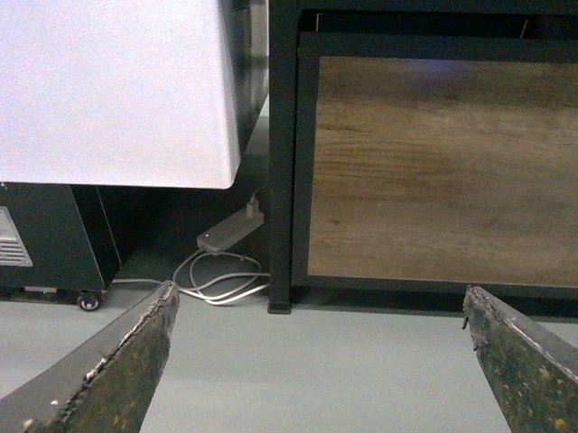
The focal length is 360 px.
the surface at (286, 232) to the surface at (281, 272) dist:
10.9 cm
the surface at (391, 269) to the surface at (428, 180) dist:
18.7 cm
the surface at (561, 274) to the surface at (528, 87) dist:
37.3 cm
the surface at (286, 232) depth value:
65.2 cm
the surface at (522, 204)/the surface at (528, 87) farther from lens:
the surface at (522, 204)
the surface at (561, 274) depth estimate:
66.2 cm
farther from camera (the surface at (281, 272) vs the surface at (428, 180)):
the surface at (281, 272)
